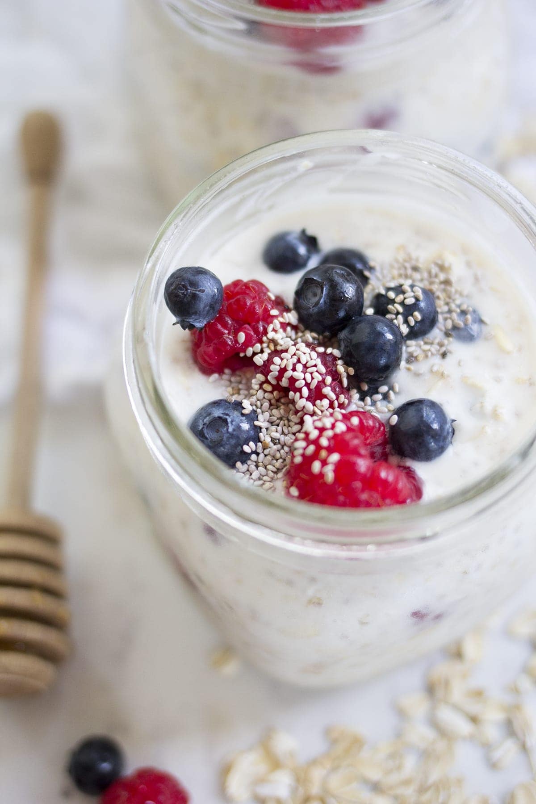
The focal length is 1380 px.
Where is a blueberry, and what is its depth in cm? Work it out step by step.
Pixel: (225, 429)
Edge pixels: (198, 409), (256, 443)
Size in pixels = √((256 - 198)² + (443 - 409)²) = 67 px
Real size ≈ 1.3 cm
Distance = focal length × real size / size in pixels = 1380 × 1.3 / 67 = 26.8 cm
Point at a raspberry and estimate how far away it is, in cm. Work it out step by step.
Pixel: (348, 464)
Edge pixels: (293, 445), (420, 490)
Size in pixels = √((420 - 293)² + (490 - 445)²) = 135 px
Real size ≈ 2.6 cm
Distance = focal length × real size / size in pixels = 1380 × 2.6 / 135 = 26.6 cm
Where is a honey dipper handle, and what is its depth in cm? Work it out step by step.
Pixel: (33, 305)
Edge pixels: (20, 507), (43, 112)
Size in pixels = √((43 - 20)² + (507 - 112)²) = 396 px
Real size ≈ 10.6 cm
Distance = focal length × real size / size in pixels = 1380 × 10.6 / 396 = 36.9 cm
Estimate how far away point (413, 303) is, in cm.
29.1
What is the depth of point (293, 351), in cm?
28.1
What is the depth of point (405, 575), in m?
0.274
